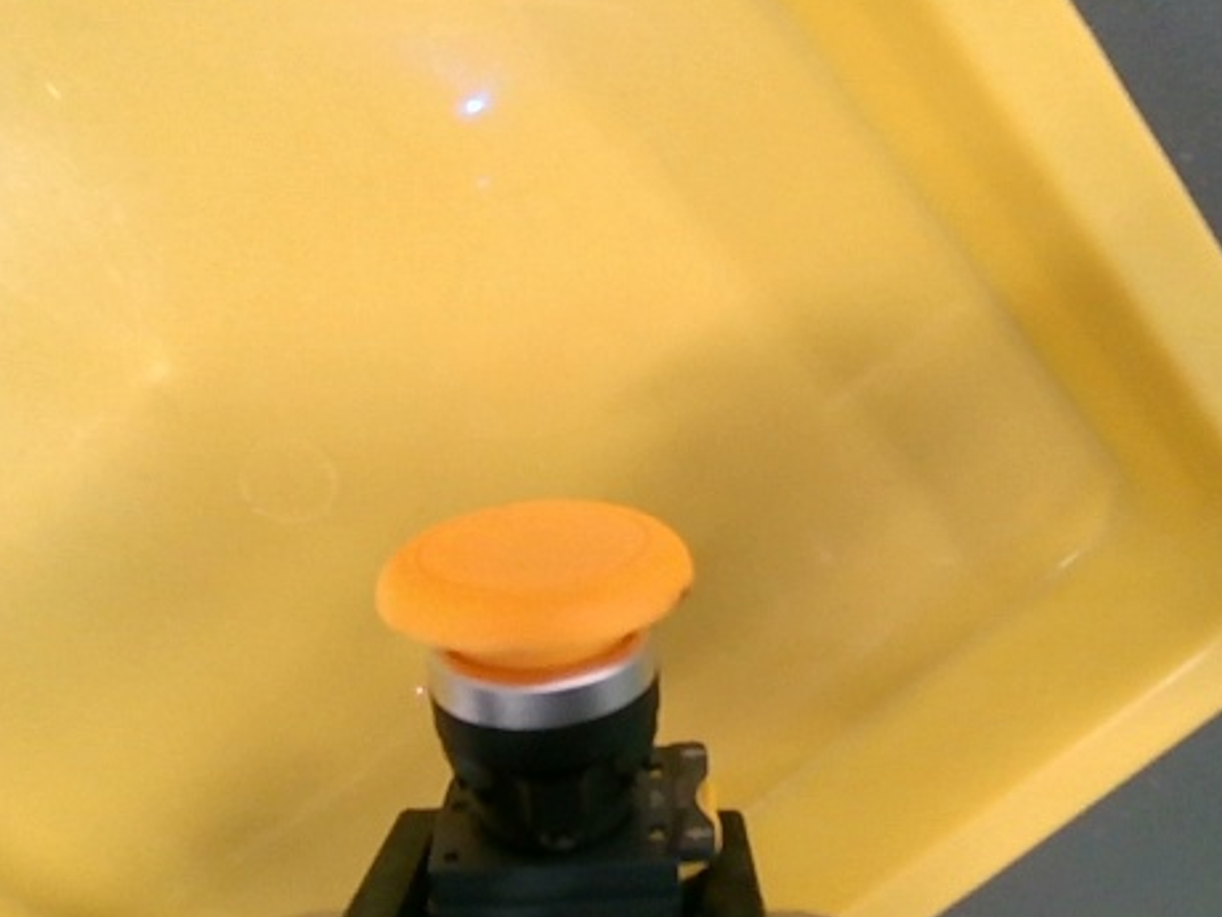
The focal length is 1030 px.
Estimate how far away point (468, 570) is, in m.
0.133
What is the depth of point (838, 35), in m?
0.156
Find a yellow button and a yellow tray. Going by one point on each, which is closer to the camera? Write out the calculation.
Yellow button: pixel (522, 588), depth ~ 12.8 cm
Yellow tray: pixel (227, 235), depth ~ 15.8 cm
Comparison: 12.8 < 15.8
Closer to the camera: yellow button
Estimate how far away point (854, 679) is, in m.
0.202
